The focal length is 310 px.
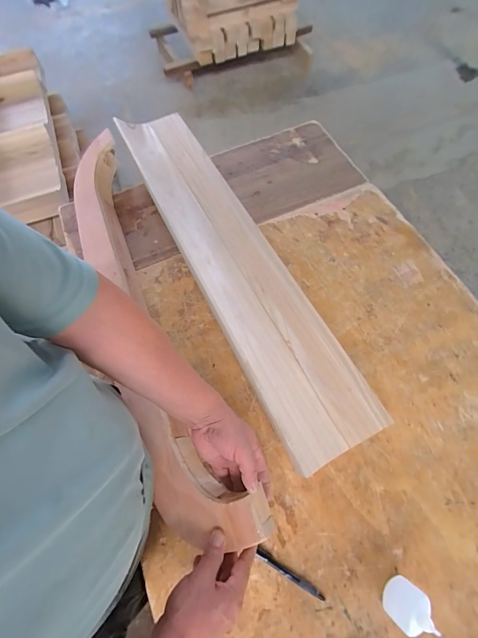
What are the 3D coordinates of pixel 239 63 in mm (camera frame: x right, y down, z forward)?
(4, -1444, 1743)

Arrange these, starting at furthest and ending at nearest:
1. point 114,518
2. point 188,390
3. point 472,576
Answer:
1. point 472,576
2. point 188,390
3. point 114,518

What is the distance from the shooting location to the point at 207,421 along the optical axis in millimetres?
422

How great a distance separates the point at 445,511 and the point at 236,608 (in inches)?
13.59

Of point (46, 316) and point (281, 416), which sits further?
point (281, 416)

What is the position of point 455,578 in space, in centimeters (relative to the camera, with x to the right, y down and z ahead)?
(30.8, 36.8, 43.8)

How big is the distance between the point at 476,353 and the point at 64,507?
2.228 feet

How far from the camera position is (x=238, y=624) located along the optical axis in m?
0.427

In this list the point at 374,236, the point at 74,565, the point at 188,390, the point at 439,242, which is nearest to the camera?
the point at 74,565

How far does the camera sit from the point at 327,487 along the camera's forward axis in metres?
0.495

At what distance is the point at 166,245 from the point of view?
0.705 meters

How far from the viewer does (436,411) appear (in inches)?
21.12

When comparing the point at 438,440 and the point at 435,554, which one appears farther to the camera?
the point at 438,440

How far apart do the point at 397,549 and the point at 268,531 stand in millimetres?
207

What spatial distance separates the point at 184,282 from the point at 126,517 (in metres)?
0.469

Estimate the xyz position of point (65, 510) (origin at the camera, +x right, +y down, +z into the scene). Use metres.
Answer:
(-0.116, 0.129, 0.207)

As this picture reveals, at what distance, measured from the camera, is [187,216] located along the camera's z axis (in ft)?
2.192

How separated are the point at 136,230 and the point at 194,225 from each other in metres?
0.169

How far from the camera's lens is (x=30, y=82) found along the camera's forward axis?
1160 millimetres

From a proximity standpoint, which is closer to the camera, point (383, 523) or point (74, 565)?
point (74, 565)

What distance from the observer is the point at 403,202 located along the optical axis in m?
1.690

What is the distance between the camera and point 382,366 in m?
0.577

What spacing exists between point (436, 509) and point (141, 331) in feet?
1.699
